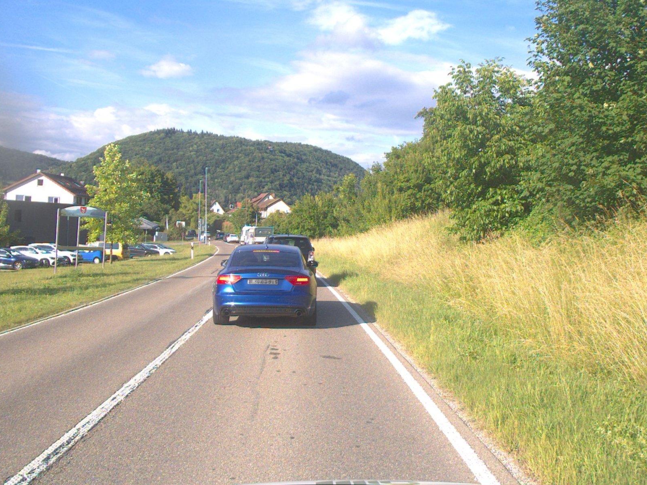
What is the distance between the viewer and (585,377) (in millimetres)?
6366

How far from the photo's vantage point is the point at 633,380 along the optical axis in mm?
6541

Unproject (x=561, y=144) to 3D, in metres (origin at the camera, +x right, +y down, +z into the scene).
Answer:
(5.78, -2.28, 15.78)

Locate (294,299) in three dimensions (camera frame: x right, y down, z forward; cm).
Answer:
(-46, 88, 1061)

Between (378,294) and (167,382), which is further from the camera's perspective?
(378,294)

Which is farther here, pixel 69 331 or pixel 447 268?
pixel 447 268

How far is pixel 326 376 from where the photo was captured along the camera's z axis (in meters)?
7.19

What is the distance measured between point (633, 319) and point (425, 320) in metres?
3.46

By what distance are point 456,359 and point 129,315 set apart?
742 cm

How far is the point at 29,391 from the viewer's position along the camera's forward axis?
20.9 feet

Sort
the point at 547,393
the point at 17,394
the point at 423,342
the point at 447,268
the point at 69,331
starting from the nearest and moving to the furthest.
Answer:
the point at 547,393, the point at 17,394, the point at 423,342, the point at 69,331, the point at 447,268

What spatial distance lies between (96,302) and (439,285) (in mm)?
8235

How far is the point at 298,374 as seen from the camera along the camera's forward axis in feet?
24.3

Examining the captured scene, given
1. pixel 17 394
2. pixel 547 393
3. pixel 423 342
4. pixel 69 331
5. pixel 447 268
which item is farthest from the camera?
pixel 447 268

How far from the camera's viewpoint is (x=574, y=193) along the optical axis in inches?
565

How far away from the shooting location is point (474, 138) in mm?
21177

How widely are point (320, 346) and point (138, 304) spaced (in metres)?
6.70

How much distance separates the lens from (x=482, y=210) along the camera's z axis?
72.4ft

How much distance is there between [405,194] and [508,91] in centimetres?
2835

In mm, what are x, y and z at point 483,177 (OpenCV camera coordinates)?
(5422, -2119, 22117)

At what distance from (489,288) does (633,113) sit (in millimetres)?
5324

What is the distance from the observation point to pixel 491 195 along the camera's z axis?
73.5 feet

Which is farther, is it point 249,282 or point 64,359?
point 249,282
